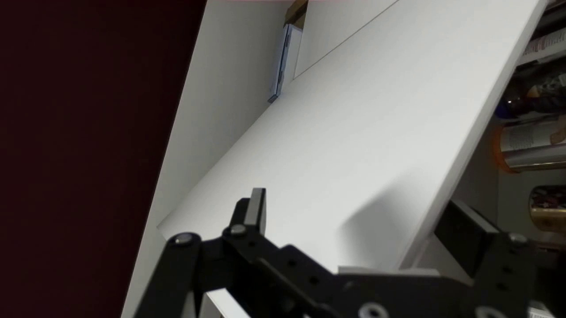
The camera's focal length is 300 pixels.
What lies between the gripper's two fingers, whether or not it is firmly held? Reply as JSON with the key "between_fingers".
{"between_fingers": "white panel"}
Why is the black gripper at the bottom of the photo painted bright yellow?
It isn't yellow; the gripper at the bottom is black.
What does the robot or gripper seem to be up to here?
Possibly opening or closing a cupboard
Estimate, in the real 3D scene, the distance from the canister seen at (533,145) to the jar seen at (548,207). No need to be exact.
The canister seen at (533,145) and the jar seen at (548,207) sit about 13 cm from each other.
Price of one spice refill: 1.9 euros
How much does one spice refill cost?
1.9 euros
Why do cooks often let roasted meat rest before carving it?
Resting helps the meat keep more of its juices when it is cut.
